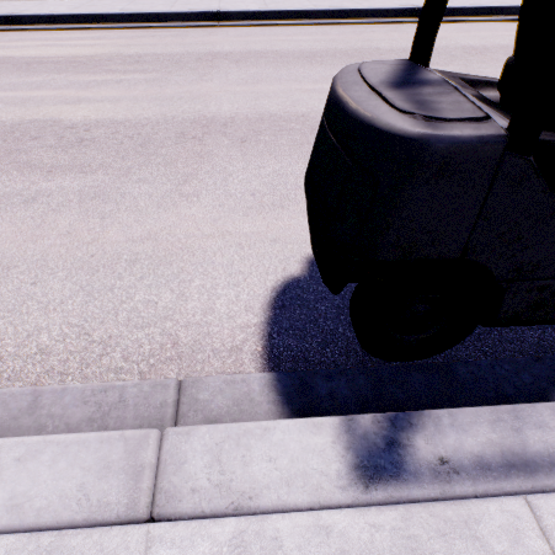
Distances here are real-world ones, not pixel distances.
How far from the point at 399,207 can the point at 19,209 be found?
10.3 feet

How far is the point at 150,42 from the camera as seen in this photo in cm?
869

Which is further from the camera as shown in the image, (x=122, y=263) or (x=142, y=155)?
(x=142, y=155)

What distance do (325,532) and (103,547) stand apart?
69 centimetres

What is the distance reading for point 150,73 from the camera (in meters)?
6.70

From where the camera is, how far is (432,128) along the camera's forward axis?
138cm

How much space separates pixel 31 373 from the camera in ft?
6.45

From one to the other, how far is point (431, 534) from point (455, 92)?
158cm

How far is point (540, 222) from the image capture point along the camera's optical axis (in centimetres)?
159

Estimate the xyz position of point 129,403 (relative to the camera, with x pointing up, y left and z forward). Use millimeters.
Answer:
(-585, 686, 1761)

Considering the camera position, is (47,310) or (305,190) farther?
(47,310)

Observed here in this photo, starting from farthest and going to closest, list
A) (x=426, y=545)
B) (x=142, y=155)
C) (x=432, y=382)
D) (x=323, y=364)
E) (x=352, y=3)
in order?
(x=352, y=3)
(x=142, y=155)
(x=323, y=364)
(x=432, y=382)
(x=426, y=545)

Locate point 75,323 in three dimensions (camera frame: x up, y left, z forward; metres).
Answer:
(-0.27, 1.18, 2.25)

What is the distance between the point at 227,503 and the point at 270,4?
12.9 meters

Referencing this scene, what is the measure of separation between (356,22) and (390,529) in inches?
458

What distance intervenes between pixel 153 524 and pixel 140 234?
2207mm

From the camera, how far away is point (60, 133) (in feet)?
15.1

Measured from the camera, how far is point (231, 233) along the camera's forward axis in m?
3.01

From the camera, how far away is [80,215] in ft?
10.5

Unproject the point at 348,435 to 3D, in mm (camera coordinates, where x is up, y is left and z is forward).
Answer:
(-588, -263, 1428)

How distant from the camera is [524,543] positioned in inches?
46.5

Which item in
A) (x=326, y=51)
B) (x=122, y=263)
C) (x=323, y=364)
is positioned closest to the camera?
(x=323, y=364)

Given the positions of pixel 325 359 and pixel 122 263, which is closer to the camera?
pixel 325 359
